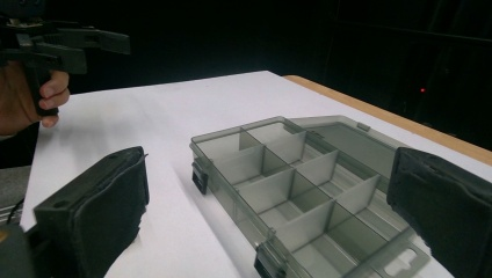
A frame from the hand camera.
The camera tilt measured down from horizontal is 30°.
